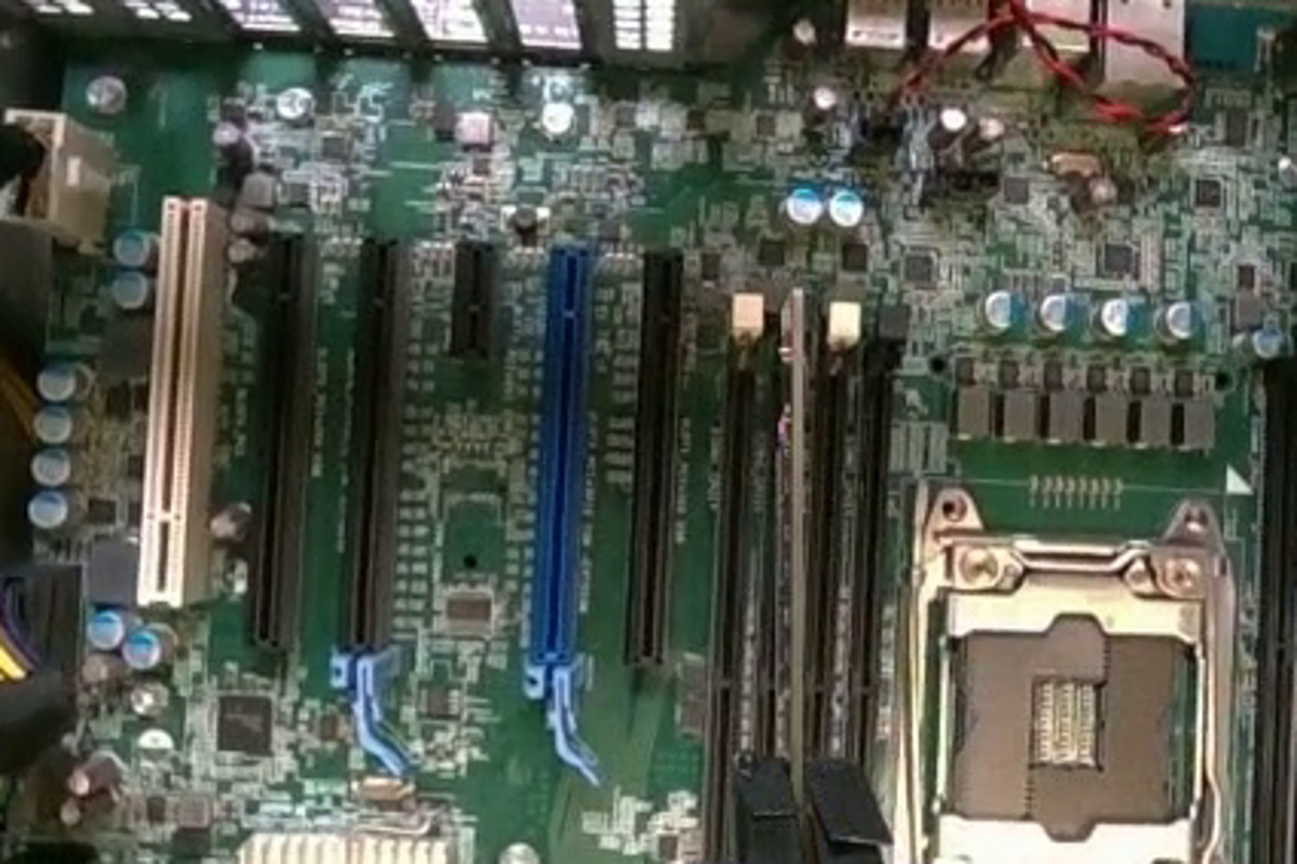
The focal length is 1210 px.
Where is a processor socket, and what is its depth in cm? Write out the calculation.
Location: (1072, 725)
Endpoints: (913, 704), (1229, 724)
Span in the image = sqrt((1229 - 913)**2 + (724 - 704)**2) = 317 px
Actual span ~ 7.4 cm
Distance = focal length * actual span / span in the image = 1210 * 7.4 / 317 = 28.2 cm
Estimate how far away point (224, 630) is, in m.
0.265
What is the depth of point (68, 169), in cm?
24.5
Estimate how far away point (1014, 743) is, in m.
0.270
